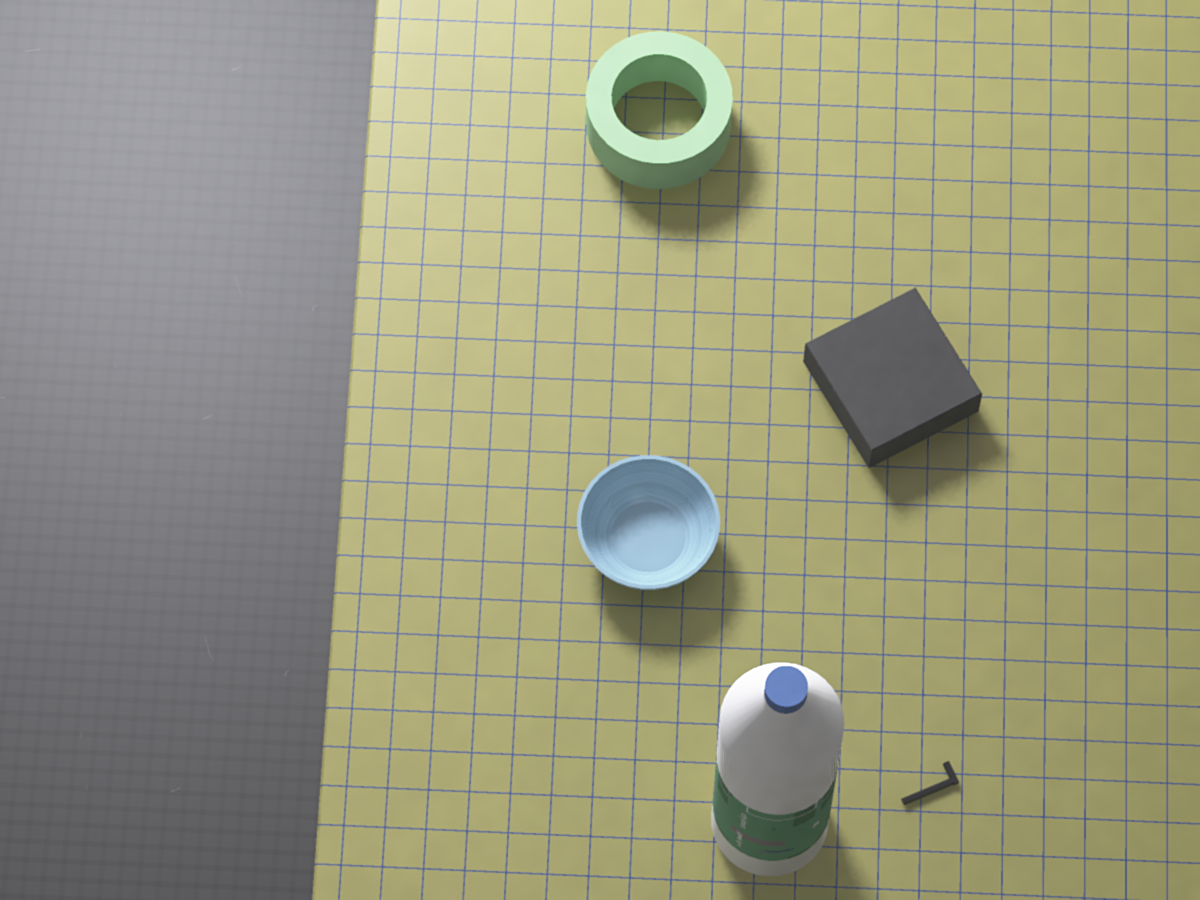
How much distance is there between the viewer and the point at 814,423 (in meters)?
3.533

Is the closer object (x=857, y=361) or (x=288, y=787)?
(x=857, y=361)

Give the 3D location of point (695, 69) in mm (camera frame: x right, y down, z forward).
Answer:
(76, -301, 3595)

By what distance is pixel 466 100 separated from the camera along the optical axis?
3.637 m

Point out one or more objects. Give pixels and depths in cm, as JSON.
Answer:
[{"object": "bowl", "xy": [648, 522], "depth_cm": 349.8}, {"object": "bottle", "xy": [776, 768], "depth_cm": 317.3}]

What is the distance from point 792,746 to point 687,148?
1.989 feet

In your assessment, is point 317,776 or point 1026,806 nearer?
point 1026,806

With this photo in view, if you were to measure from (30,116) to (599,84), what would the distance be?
3.021 feet

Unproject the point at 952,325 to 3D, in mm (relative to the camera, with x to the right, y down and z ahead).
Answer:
(277, -98, 3564)

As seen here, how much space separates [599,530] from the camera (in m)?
3.488

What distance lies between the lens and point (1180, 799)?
3420mm

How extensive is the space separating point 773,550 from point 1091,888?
1.171 ft

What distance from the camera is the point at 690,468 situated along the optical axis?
3.479 metres

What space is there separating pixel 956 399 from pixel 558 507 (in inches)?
12.52

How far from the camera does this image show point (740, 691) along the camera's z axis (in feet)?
10.451

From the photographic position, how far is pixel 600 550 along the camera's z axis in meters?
3.480

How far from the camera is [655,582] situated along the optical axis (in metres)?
3.468

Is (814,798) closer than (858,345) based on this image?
Yes
